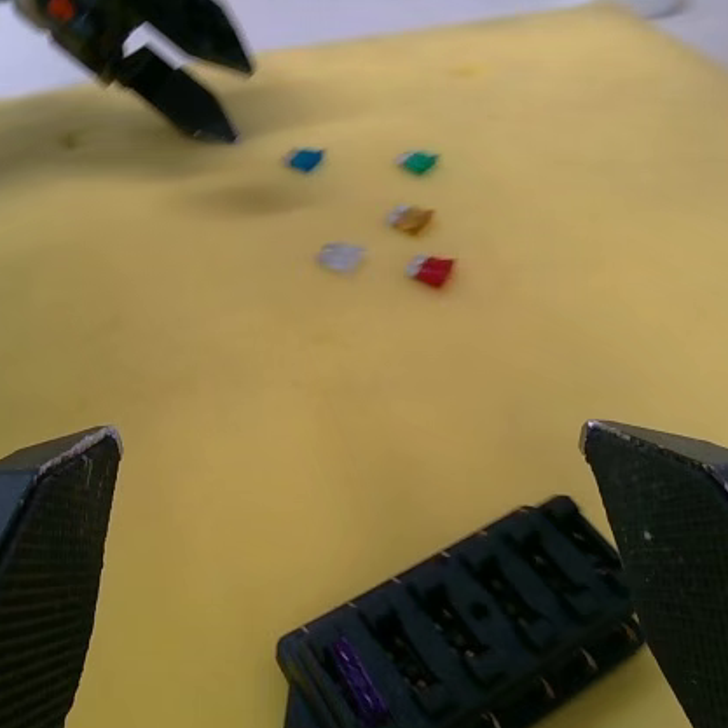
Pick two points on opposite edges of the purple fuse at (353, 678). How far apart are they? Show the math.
Actual size ≈ 2.2 cm
Opposite edges: (333, 643), (379, 723)
Apparent size = sqrt((379 - 333)^2 + (723 - 643)^2) = 92 px
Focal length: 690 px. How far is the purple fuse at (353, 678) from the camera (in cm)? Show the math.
Distance from the camera = focal length * actual size / apparent size = 690 * 2.2 / 92 = 16.5 cm
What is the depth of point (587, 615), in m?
0.182
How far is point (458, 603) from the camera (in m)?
0.187
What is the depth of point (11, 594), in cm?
6.5
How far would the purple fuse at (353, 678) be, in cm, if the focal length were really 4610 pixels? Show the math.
Distance from the camera = focal length * actual size / apparent size = 4610 * 2.2 / 92 = 110.2 cm
